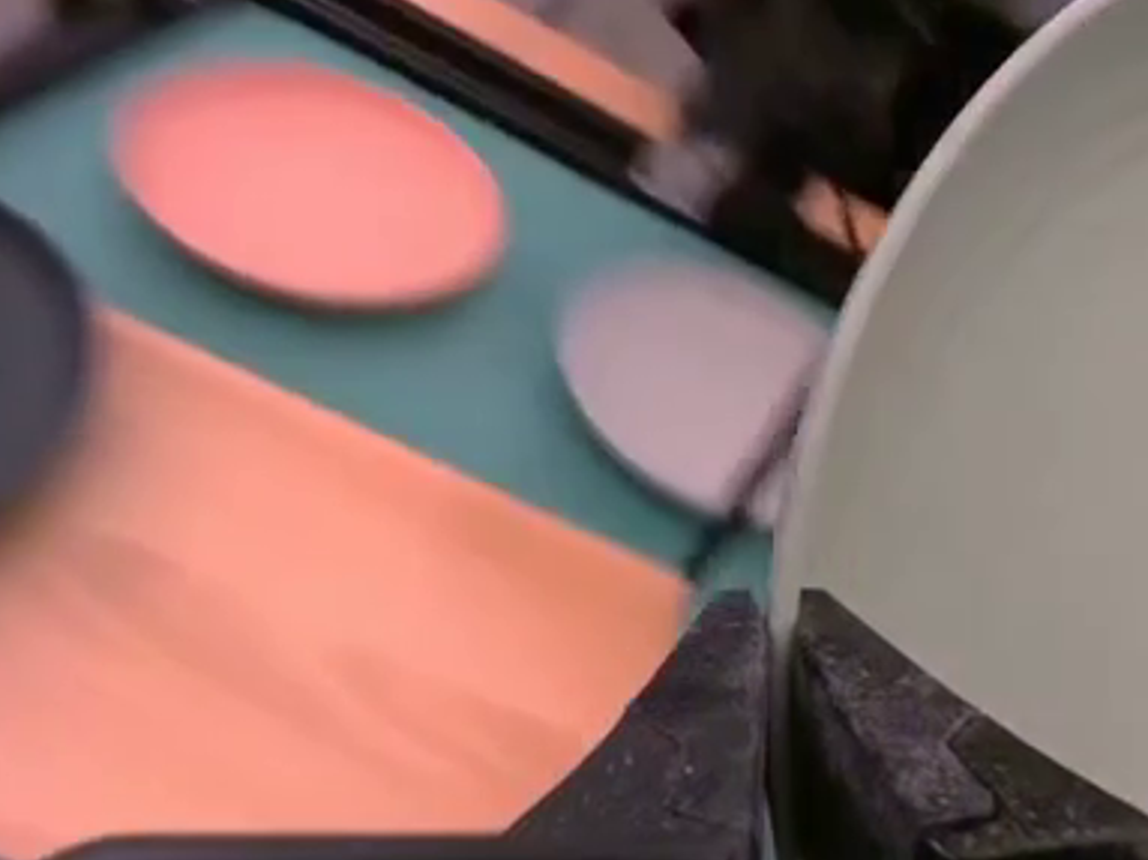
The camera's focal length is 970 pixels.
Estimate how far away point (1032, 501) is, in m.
0.129
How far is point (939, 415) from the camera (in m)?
0.125
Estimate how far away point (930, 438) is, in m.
0.124
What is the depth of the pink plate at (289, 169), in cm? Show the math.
True size ~ 19.5 cm
Opposite edges: (128, 107), (494, 264)
Size in the image = sqrt((494 - 128)**2 + (264 - 107)**2) = 398 px
Distance = focal length * true size / size in the image = 970 * 19.5 / 398 = 47.5 cm
